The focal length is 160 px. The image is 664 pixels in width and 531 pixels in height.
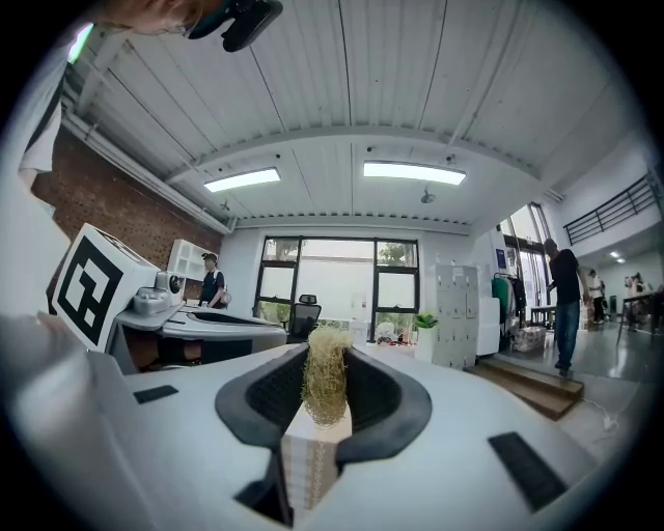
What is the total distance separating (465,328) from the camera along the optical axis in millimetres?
2031

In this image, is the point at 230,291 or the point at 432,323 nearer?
the point at 432,323

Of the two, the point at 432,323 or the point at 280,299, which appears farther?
the point at 280,299

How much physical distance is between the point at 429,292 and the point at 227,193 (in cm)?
416.0

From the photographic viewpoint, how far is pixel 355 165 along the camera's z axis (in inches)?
73.34

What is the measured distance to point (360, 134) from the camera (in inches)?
49.14

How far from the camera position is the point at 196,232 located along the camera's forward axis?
2.704m

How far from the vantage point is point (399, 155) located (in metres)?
1.576

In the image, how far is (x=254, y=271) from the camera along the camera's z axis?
3.306m

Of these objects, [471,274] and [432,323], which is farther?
[471,274]

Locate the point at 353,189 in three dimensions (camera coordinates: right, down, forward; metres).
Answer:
(0.406, -1.275, 2.337)

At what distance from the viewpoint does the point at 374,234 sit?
3199 mm

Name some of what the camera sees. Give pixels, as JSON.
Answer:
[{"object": "ribbed white ceiling", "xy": [415, 72]}]

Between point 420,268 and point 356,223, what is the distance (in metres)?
1.639

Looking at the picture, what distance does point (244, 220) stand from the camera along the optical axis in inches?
135.08

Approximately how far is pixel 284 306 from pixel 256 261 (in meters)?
1.194

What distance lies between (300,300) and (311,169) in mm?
2212

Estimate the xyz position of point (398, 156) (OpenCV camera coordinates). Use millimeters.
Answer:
(879, -1395, 1595)
